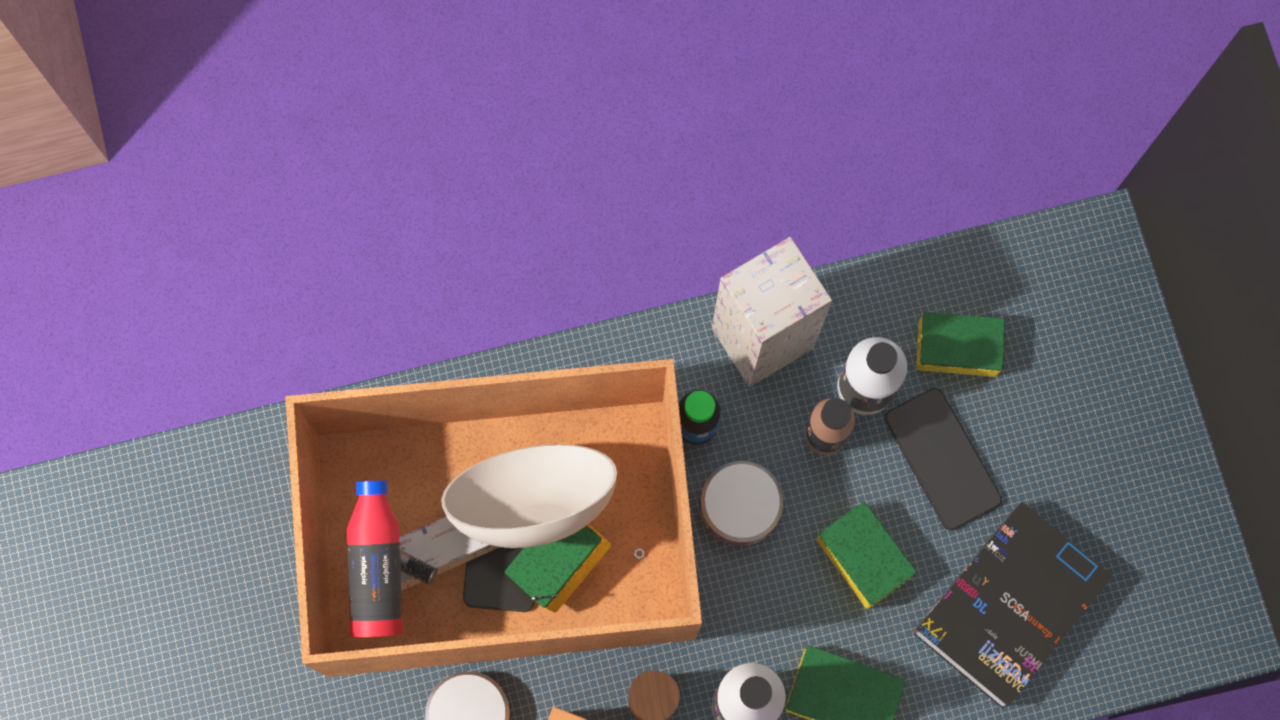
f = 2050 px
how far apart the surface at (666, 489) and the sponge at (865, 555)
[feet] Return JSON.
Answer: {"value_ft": 0.7}
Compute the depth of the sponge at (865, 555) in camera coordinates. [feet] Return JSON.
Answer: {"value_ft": 6.9}
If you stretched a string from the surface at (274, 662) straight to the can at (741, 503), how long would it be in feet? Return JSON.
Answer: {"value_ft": 1.7}
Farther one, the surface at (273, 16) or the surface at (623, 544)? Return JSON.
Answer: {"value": "surface at (273, 16)"}
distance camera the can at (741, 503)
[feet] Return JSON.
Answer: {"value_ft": 6.9}
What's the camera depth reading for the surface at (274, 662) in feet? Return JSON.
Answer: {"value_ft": 6.9}
